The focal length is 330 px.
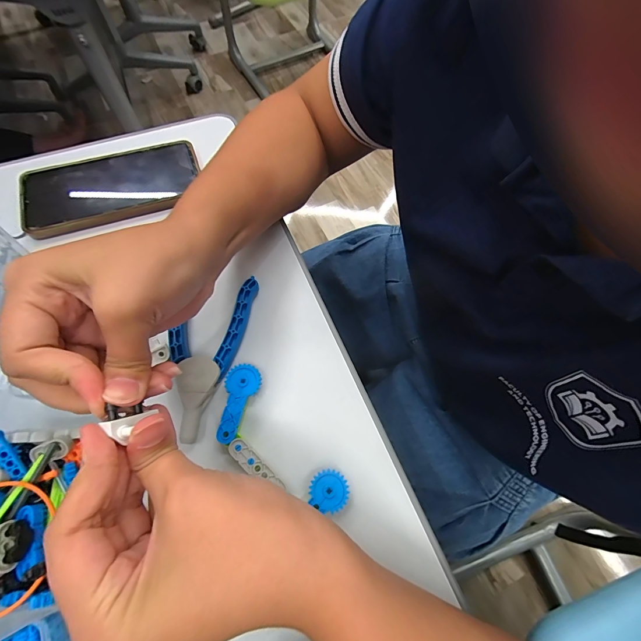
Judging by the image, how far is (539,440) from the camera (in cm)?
22.3

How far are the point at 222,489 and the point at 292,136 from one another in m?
0.26

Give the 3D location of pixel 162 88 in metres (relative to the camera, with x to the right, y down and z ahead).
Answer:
(-0.615, -0.904, 1.299)

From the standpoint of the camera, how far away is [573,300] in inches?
7.35

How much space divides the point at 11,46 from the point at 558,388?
2.21 meters

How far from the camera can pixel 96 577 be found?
0.374 ft

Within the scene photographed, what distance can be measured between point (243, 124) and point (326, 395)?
0.737 feet

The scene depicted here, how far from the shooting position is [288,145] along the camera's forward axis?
0.27m

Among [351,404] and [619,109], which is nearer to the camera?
[619,109]

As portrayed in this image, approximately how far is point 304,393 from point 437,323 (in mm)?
165

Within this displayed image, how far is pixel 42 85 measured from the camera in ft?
3.94

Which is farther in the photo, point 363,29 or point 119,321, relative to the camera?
point 363,29

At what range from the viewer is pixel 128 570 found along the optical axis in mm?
119

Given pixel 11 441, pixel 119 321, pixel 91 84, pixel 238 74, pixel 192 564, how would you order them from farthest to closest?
pixel 238 74, pixel 91 84, pixel 11 441, pixel 119 321, pixel 192 564

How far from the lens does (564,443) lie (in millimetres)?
206

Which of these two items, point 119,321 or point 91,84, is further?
point 91,84

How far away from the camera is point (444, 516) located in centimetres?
36.7

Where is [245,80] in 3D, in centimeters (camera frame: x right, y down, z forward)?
(-30.0, -95.9, 133.2)

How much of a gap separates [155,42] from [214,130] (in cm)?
131.0

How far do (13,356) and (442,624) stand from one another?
215mm

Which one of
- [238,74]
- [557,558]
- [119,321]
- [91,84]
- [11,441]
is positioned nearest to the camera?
[119,321]

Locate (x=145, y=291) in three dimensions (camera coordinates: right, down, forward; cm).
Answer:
(-7.9, -1.3, 15.2)

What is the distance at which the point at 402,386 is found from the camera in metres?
0.44
